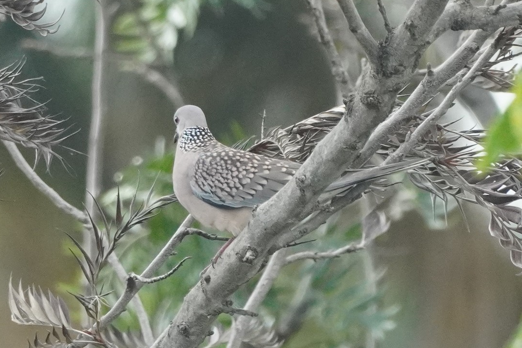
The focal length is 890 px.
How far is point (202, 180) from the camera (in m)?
0.944
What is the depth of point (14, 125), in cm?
80.5
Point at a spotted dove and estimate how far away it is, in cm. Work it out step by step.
Pixel: (233, 175)
Endpoints: (172, 169), (421, 163)
Size in pixels = sqrt((421 - 172)^2 + (169 - 163)^2) = 249 px
True size ≈ 26.0 cm
Depth = focal length * true size / size in pixels = 890 * 26.0 / 249 = 92.9 cm
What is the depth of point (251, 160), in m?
0.917
